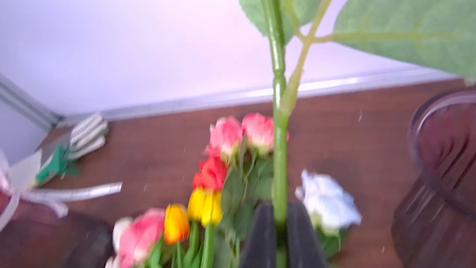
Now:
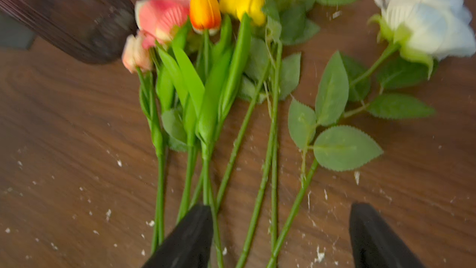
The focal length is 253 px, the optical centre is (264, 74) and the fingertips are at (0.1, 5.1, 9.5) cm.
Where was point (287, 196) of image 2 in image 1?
out of view
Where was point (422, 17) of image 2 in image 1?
[324, 204]
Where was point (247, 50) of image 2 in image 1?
[212, 252]
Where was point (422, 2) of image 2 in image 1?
[321, 194]
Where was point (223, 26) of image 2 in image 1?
[191, 233]
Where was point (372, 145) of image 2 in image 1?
out of view
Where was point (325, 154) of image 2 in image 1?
out of view
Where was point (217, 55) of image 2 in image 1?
[188, 263]
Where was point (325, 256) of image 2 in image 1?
out of view
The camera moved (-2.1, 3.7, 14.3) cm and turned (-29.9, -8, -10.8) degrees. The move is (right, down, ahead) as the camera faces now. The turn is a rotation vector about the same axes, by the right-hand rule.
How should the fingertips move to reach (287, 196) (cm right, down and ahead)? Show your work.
Match in image 1: out of view, so can't triangulate
Depth ≈ 23.7 cm
Right of the camera ≈ 2.1 cm
Down from the camera ≈ 10.7 cm
Offset = (right, down, depth) - fingertips = (2.1, 10.7, 23.7) - (0.1, 5.1, 9.5) = (2.0, 5.6, 14.2) cm
Is that point where the fingertips would close? no
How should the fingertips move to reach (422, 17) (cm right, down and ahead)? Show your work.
Match in image 1: (324, 204)
Lens distortion: small
Without the rotation = (324, 204) rotated by (29.9, 8, 10.8) degrees = (342, 76)
Disparity in x = 342 - 422 = -80 px
Pixels from centre = 342 - 264 = 78 px
Depth = (focal length · move right - pixels from centre · move ahead) / disparity = (253 · (-2.1) - 78 · 14.3) / (-80) = (-531.3 - 1115.4) / (-80) = -1646.7 / (-80) = 20.6 cm
Right of the camera ≈ 12.9 cm
Down from the camera ≈ -4.3 cm
Offset = (right, down, depth) - fingertips = (12.9, -4.3, 20.6) - (0.1, 5.1, 9.5) = (12.8, -9.4, 11.1) cm
Is that point where the fingertips would close? no
